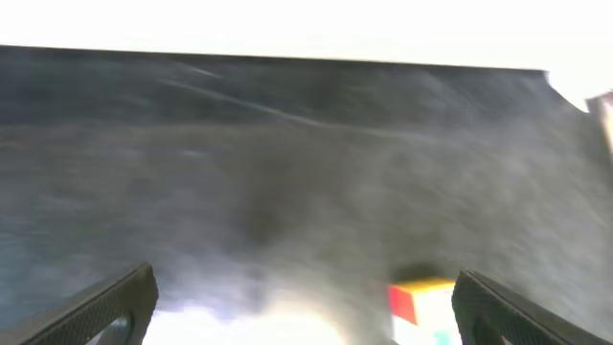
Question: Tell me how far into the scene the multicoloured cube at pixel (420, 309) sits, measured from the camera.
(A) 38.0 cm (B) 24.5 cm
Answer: (B)

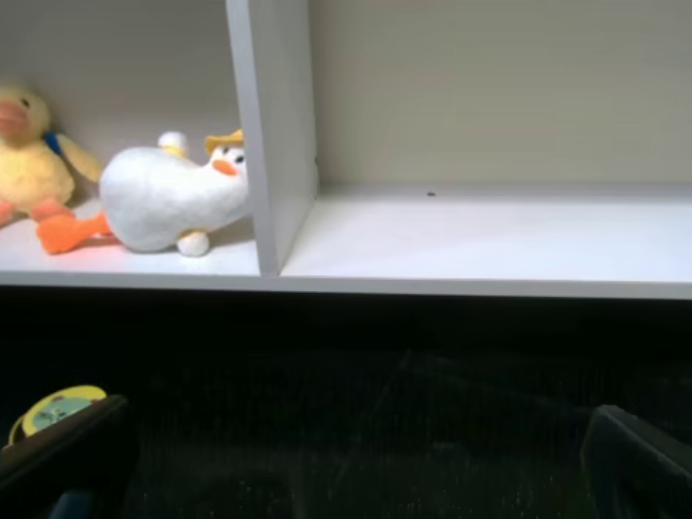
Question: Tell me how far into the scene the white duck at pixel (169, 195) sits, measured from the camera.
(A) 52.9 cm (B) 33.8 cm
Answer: (B)

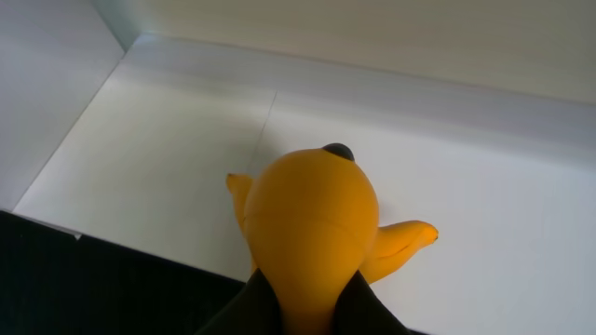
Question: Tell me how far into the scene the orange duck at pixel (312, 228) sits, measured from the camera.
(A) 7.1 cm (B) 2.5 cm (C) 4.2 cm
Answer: (A)

